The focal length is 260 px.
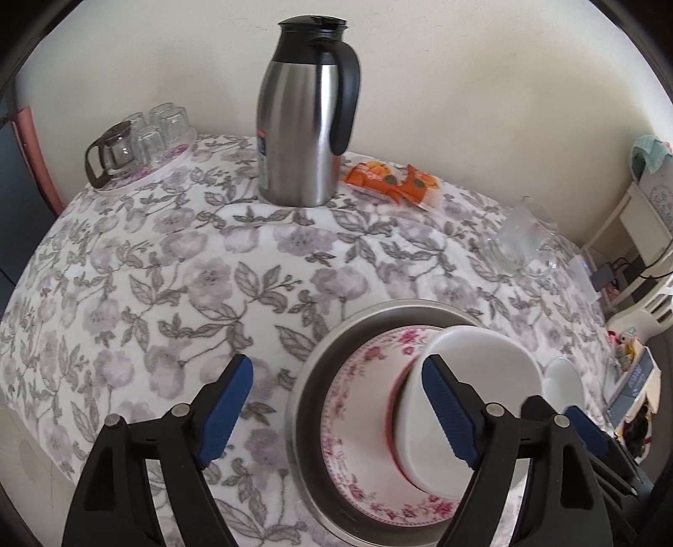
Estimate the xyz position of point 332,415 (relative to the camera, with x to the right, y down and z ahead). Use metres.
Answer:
(-0.003, 0.097, 0.181)

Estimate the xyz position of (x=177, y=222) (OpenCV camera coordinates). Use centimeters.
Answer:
(-23.6, -10.1, 32.5)

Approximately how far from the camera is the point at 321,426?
16.9 centimetres

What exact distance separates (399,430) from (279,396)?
0.475ft

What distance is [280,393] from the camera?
23.2 centimetres

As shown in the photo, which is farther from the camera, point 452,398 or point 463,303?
point 463,303

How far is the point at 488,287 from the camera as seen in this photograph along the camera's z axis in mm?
335

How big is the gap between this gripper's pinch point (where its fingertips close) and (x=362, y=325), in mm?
90

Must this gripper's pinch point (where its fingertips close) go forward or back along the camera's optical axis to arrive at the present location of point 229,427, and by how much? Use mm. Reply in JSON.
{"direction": "back", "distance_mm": 49}

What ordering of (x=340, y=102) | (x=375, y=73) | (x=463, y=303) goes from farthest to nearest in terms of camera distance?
(x=375, y=73) > (x=463, y=303) > (x=340, y=102)

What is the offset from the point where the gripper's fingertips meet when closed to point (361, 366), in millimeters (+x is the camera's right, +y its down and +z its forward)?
(22, 30, 79)

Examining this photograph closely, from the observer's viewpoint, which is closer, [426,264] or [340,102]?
[340,102]

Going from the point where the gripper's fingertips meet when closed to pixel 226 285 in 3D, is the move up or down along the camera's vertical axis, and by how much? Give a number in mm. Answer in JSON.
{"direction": "up", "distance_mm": 40}

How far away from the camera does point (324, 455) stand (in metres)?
0.16

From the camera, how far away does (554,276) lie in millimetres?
380

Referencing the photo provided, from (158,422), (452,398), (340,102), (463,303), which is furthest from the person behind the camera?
(463,303)

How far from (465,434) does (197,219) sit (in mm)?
390

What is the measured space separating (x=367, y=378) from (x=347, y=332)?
4.6 cm

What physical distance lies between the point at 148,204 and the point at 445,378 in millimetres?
476

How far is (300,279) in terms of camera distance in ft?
0.99

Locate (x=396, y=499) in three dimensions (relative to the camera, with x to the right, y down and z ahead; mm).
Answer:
(50, 173, 156)

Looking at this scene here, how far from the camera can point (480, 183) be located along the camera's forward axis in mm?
488

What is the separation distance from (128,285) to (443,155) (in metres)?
0.61

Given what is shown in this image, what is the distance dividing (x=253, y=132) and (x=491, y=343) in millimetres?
592

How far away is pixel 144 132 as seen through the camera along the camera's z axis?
31.4 cm

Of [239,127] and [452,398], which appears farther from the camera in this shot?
[239,127]

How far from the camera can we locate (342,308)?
289 mm
